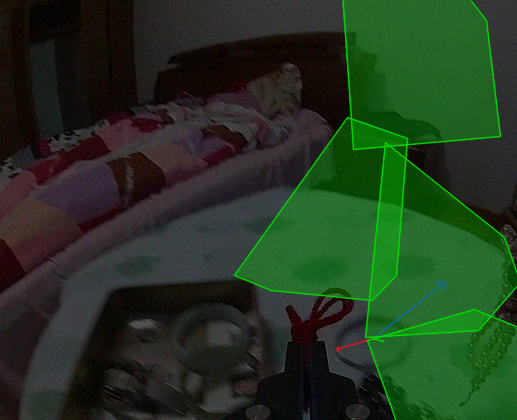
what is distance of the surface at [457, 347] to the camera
0.7 ft.

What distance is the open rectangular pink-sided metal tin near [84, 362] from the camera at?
0.7 ft.

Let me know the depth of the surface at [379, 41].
5.4 ft.

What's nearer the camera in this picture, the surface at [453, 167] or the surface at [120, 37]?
The surface at [453, 167].

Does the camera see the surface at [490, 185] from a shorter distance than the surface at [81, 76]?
Yes.

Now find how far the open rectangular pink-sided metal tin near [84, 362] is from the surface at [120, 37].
12.3 ft.

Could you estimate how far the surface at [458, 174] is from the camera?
5.3 ft.

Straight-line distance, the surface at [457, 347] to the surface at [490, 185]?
5.8 ft.

